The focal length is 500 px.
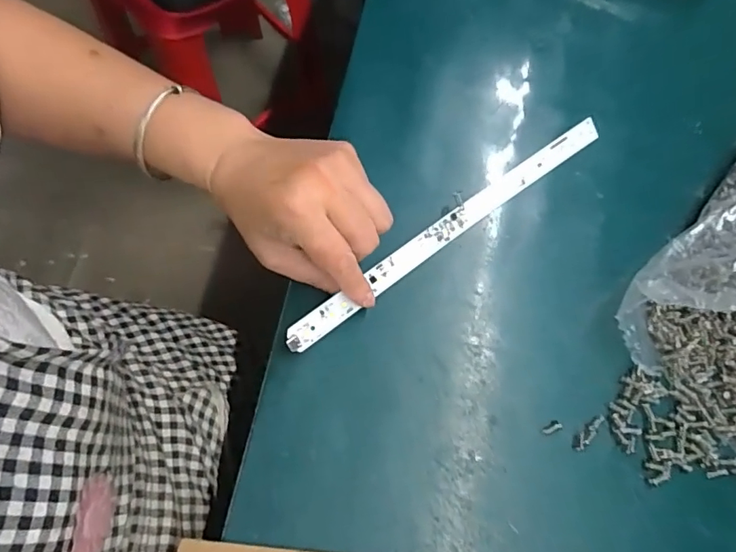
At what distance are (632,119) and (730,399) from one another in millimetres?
226

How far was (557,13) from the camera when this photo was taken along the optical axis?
1.467ft

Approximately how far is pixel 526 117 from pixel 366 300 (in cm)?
20.8

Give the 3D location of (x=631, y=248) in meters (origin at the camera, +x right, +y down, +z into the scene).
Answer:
(0.195, -0.020, 0.375)

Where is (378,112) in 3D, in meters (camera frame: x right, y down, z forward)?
(0.008, -0.127, 0.390)

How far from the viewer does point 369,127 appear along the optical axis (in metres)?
0.385

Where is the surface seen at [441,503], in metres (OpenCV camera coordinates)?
(0.044, 0.136, 0.300)

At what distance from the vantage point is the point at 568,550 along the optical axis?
0.986 feet

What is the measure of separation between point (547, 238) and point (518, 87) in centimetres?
13.2

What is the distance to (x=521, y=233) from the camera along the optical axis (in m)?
0.369

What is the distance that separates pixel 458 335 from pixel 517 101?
203mm

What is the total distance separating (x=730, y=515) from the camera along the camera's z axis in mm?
315

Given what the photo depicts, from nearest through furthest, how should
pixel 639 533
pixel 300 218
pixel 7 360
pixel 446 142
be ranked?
pixel 7 360 < pixel 300 218 < pixel 639 533 < pixel 446 142

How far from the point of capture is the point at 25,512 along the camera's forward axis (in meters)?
0.191

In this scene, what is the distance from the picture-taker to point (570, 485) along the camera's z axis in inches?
12.33

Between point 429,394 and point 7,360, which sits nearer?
point 7,360

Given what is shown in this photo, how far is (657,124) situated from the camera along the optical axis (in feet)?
1.366

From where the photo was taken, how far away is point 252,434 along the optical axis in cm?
30.6

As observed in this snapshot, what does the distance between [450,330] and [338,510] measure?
5.21 inches

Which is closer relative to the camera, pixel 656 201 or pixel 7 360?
pixel 7 360

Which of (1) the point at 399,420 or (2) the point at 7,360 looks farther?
(1) the point at 399,420

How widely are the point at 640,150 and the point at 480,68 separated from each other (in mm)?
144

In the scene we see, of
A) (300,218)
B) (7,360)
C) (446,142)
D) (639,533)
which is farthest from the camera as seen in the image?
(446,142)
